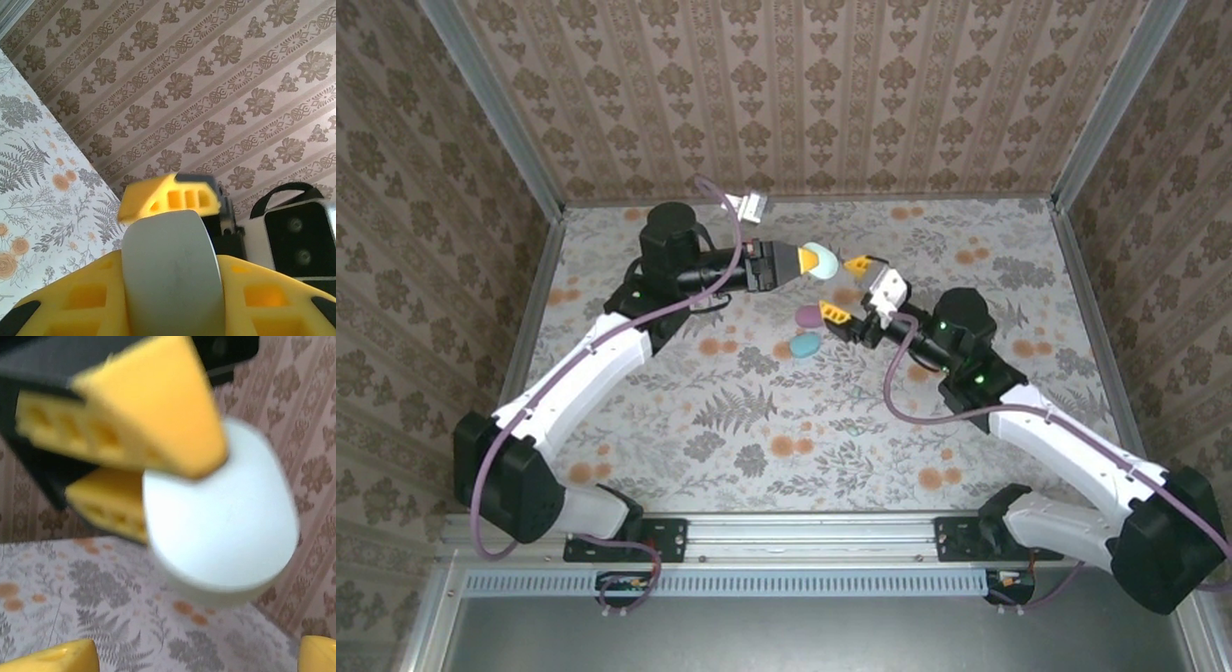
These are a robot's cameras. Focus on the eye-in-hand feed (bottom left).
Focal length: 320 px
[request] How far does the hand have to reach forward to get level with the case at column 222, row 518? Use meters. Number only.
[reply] 0.005
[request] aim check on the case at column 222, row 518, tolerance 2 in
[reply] yes
